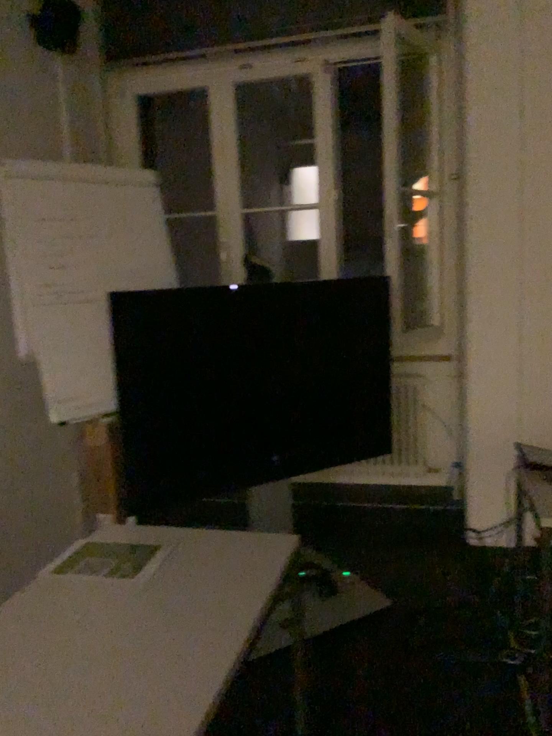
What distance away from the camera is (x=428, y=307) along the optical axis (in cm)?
355

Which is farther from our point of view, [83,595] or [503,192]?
[503,192]

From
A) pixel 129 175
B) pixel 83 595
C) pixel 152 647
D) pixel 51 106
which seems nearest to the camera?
pixel 152 647

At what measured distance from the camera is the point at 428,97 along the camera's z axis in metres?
3.40

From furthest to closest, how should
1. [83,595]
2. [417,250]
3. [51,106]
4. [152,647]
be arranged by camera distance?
1. [417,250]
2. [51,106]
3. [83,595]
4. [152,647]

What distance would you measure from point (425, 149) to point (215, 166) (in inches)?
48.2

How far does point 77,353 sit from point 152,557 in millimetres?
1208

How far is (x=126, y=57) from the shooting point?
3.62 meters

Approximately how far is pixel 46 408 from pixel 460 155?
2438 millimetres

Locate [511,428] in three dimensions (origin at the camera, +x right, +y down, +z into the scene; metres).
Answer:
(1.16, 0.33, 3.02)

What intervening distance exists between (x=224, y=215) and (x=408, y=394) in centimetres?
152

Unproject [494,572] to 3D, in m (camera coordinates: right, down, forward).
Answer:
(1.01, 0.97, 2.83)

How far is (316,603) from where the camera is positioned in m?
2.63

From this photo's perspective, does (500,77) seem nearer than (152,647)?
No

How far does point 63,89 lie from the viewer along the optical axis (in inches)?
125

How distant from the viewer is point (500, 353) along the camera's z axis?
2.98 metres

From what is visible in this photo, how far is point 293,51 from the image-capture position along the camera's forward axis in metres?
3.45

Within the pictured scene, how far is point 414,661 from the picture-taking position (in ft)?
7.36

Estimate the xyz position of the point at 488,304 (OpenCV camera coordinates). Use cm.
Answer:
(103, -27, 298)

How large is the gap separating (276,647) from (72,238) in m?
1.83

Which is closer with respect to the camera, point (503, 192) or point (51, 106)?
point (503, 192)

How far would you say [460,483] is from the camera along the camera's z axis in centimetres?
359

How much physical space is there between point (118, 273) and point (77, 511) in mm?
1333
